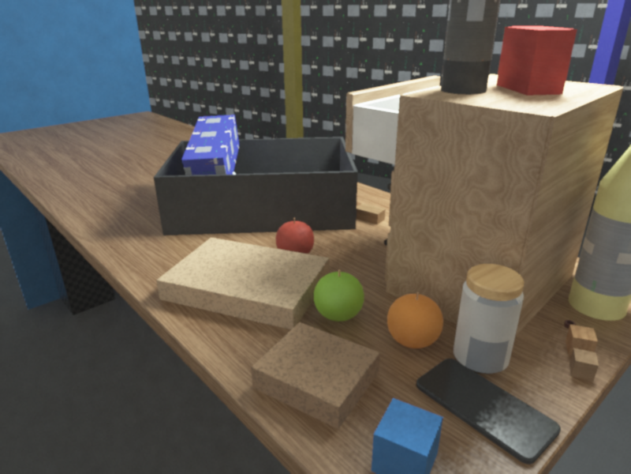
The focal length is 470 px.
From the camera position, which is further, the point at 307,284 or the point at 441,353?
the point at 307,284

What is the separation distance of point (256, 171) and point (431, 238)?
1.979 ft

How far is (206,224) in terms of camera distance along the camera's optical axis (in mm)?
920

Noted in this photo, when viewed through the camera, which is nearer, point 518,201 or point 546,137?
point 546,137

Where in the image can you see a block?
[370,213]

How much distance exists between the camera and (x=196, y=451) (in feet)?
4.34

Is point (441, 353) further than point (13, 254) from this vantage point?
No

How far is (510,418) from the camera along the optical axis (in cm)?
50.2

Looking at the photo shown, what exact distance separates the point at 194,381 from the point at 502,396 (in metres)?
1.24

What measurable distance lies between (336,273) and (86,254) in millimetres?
511

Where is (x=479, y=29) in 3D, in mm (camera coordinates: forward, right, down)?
(574, 199, -252)

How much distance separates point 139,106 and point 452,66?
168.4 cm

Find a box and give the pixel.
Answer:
[316, 373]

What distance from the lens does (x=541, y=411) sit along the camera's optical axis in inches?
20.48

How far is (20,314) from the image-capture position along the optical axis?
192.0cm

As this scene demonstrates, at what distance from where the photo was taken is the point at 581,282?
0.68m

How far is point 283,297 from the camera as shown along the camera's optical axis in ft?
2.18

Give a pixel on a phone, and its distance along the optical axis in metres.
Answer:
(490, 410), 0.512 metres

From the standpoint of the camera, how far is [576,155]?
587mm

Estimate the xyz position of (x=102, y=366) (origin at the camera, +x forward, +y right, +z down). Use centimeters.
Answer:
(163.5, -73.9, 44.9)
